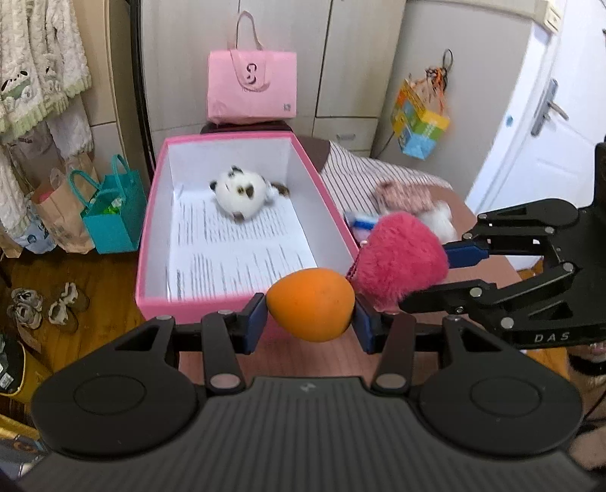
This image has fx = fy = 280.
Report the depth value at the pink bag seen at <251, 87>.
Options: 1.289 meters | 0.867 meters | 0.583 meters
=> 0.867 meters
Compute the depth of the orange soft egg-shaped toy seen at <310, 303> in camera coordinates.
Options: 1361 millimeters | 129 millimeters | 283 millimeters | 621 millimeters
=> 129 millimeters
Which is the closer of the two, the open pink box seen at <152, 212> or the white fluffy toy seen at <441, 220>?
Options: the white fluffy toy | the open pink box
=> the open pink box
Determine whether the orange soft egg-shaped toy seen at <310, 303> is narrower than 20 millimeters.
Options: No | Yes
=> No
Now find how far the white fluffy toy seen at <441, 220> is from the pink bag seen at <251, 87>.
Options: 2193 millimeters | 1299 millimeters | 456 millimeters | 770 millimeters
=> 770 millimeters
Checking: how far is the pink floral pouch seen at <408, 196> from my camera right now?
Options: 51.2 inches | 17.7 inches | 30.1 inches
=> 17.7 inches
